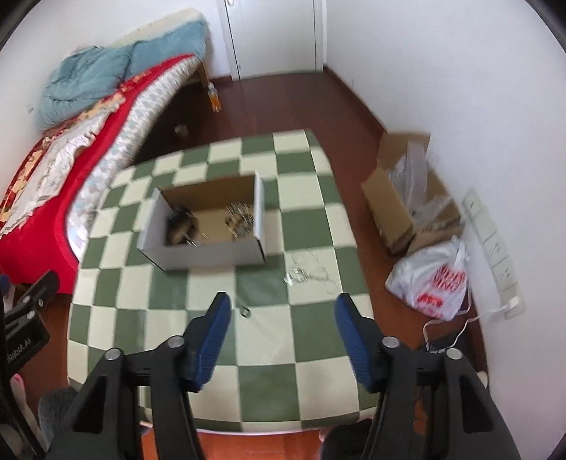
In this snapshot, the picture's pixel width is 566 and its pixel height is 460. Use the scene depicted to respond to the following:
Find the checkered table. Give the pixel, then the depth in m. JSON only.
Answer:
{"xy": [313, 217], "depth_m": 0.375}

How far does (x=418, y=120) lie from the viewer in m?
0.801

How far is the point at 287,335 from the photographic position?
27.6cm

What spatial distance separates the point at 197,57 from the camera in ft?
4.428

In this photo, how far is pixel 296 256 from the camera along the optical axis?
13.34 inches

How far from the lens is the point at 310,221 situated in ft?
1.218

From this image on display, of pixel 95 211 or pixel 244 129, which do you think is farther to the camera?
pixel 244 129

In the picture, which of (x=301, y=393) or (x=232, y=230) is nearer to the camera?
(x=301, y=393)

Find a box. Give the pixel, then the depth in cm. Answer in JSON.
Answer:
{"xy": [206, 247], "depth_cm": 28.4}

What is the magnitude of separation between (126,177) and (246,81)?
77.06 inches

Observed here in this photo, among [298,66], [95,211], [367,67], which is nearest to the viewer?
[95,211]

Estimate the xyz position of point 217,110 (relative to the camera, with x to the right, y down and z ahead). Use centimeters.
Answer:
(-50.5, -93.6, 154.3)

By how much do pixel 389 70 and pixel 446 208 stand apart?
0.804 m

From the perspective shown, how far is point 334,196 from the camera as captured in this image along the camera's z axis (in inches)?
15.66

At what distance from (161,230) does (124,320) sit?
0.170m

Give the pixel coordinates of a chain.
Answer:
[309, 274]

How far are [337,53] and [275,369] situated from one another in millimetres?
2192

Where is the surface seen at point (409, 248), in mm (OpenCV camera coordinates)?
(422, 57, 673)

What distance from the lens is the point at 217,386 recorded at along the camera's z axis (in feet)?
0.784

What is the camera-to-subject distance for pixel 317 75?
73.67 inches
